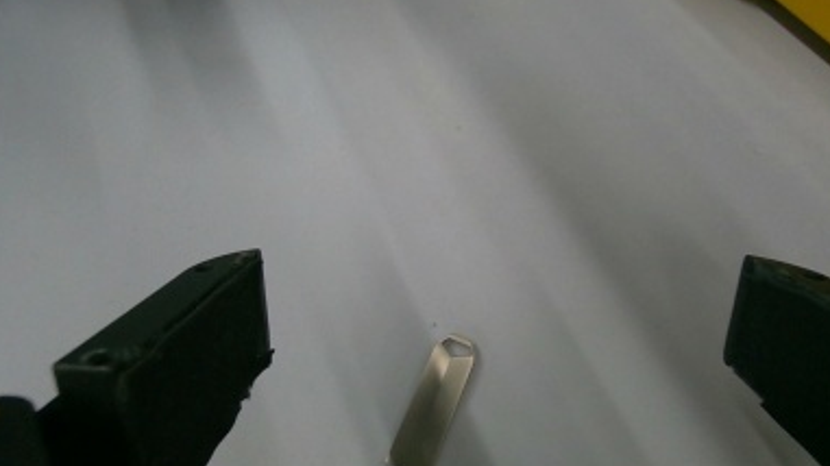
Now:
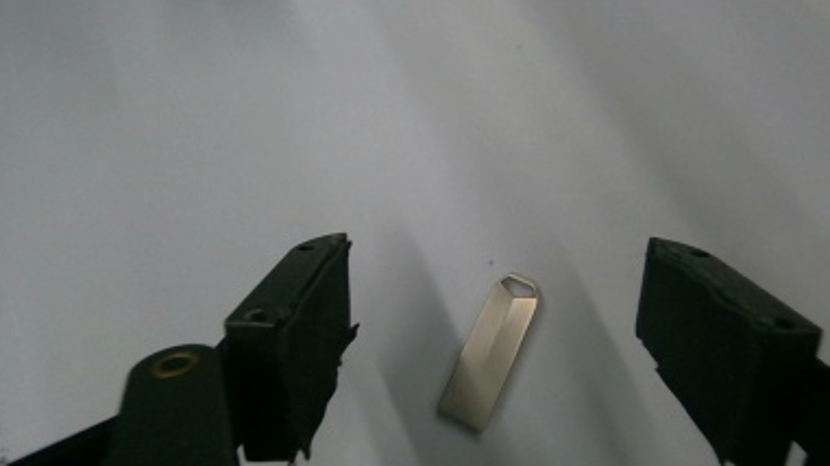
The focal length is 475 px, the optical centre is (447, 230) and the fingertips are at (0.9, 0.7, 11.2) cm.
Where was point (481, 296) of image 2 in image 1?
[425, 355]
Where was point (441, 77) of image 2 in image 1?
[389, 157]
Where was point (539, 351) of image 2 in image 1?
[476, 405]
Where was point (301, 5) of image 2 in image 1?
[268, 95]
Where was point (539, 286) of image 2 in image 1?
[476, 346]
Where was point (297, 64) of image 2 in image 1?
[263, 149]
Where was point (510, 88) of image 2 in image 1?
[450, 165]
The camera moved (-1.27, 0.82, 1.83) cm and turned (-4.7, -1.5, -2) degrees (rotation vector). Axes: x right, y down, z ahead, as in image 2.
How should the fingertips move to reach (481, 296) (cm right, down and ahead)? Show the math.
Same point in image 1: (425, 355)
Lens distortion: small
Without the rotation = (425, 355) rotated by (4.7, 1.5, 2) degrees = (434, 313)
Parallax in x = 434 - 481 = -47 px
Pixels from centre = 434 - 447 = -13 px
Depth = (focal length * move right - pixels from centre * move ahead) / parallax = (475 * (-1.27) - (-13) * 1.83) / (-47) = (-603.25 - (-23.79)) / (-47) = -579.46 / (-47) = 12.3 cm
Right of the camera = (x - centre x) * depth / focal length = (481 - 447) * 12.3 / 475 = 0.9 cm
Down from the camera = (y - centre y) * depth / focal length = (296 - 230) * 12.3 / 475 = 1.7 cm
Offset = (right, down, depth) - fingertips = (0.9, 1.7, 12.3) - (0.9, 0.7, 11.2) = (0.0, 1.0, 1.1) cm
If I closed now, would that point be between the fingertips? maybe
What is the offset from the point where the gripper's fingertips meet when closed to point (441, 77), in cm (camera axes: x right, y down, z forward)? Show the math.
Same point in image 1: (389, 157)
Lens distortion: small
Without the rotation = (389, 157) rotated by (4.7, 1.5, 2) degrees = (404, 115)
Parallax in y = 115 - 77 = 38 px
Pixels from centre = 115 - 230 = -115 px
Depth = (focal length * move down - pixels from centre * move ahead) / parallax = (475 * 0.82 - (-115) * 1.83) / 38 = (389.5 - (-210.45)) / 38 = 599.95 / 38 = 15.8 cm
Right of the camera = (x - centre x) * depth / focal length = (441 - 447) * 15.8 / 475 = -0.2 cm
Down from the camera = (y - centre y) * depth / focal length = (77 - 230) * 15.8 / 475 = -5.1 cm
Offset = (right, down, depth) - fingertips = (-0.2, -5.1, 15.8) - (0.9, 0.7, 11.2) = (-1.1, -5.8, 4.6) cm
If I closed now, would that point be between the fingertips? no
